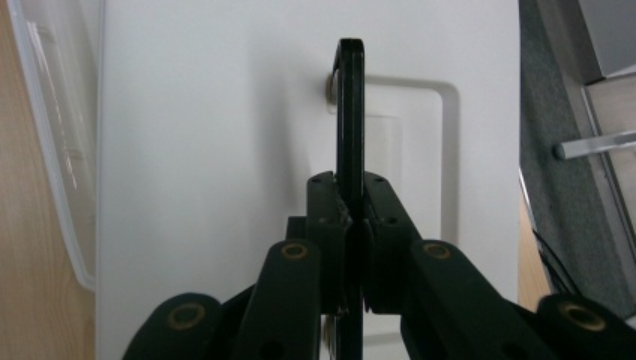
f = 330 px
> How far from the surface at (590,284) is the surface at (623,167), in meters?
I'd say 0.585 m.
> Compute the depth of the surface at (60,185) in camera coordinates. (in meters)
Its depth is about 0.274 m.
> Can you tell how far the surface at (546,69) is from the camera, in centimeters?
About 142.9 cm.
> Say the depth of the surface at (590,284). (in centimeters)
About 134.1 cm.
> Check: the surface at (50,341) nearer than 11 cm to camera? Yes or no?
no
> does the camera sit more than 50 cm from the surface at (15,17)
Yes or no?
no
